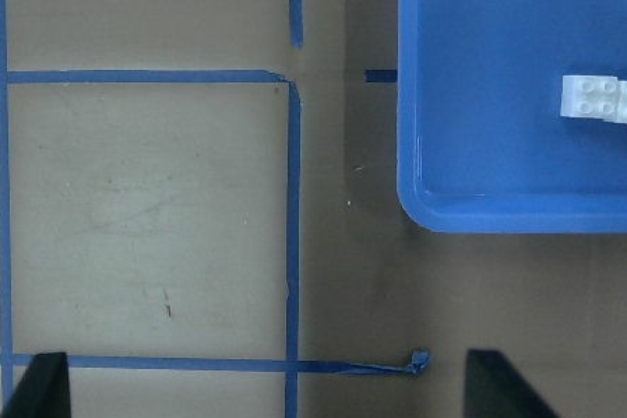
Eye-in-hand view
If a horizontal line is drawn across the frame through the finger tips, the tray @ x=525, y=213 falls above it.
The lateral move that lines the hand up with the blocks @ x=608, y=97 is 27.8 cm to the right.
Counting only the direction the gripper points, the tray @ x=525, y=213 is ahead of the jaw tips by 33.0 cm.
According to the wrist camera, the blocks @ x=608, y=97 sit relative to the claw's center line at 4.2 cm up.
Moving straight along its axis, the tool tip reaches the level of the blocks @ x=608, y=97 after 33.7 cm.
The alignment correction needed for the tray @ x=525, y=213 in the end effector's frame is 21.7 cm to the right and 4.6 cm down.
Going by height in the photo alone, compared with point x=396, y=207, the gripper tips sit lower.
